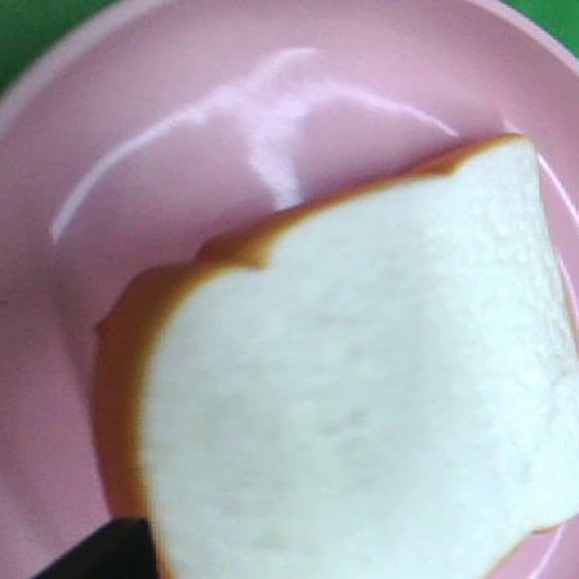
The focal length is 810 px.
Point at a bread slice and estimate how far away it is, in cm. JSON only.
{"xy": [346, 412], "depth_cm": 19.3}
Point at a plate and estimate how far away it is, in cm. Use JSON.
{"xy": [185, 119], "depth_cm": 18.7}
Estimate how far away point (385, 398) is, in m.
0.199
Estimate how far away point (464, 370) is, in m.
0.210
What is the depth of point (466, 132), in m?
0.221
